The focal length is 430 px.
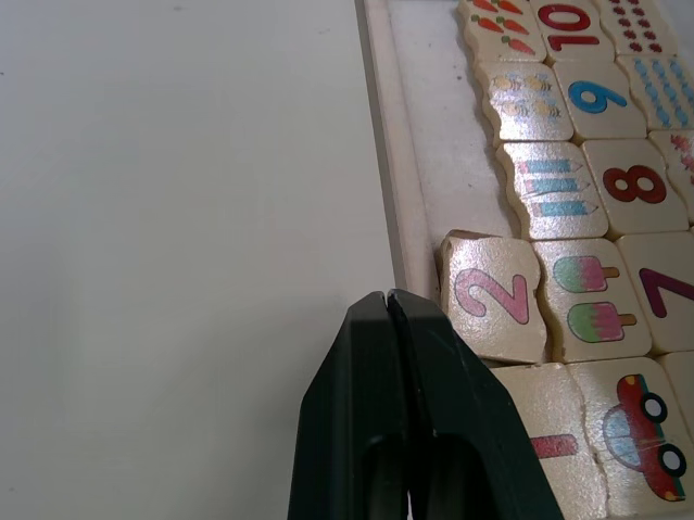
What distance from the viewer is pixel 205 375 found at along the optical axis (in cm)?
10.8

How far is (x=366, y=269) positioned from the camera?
12.4cm

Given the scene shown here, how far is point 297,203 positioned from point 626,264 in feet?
0.327

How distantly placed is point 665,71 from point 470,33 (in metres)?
0.076

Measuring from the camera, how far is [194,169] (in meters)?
0.133

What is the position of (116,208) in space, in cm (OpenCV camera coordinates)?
(-6.7, -1.5, 12.5)

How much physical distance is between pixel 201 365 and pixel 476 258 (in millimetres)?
80

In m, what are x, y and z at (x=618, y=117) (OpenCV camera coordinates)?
(0.096, -0.050, 0.149)

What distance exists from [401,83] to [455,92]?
20 mm

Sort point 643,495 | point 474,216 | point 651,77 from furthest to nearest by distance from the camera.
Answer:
point 651,77, point 474,216, point 643,495

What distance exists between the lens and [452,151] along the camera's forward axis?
0.142m

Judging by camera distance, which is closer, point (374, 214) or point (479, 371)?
point (479, 371)

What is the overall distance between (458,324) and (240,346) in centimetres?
5.8

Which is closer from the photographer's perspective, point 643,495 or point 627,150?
point 643,495

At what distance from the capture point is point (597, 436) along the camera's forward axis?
105mm

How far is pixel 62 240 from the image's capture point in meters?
0.119

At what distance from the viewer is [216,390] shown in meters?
0.107

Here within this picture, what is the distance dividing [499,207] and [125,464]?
123mm

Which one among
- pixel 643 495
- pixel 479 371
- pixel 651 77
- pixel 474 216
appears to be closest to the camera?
pixel 479 371

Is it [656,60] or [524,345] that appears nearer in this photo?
[524,345]

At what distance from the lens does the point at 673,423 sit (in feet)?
0.353

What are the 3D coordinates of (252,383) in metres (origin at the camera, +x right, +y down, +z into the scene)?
(-0.024, 0.031, 0.108)

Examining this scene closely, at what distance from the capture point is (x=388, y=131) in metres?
0.143
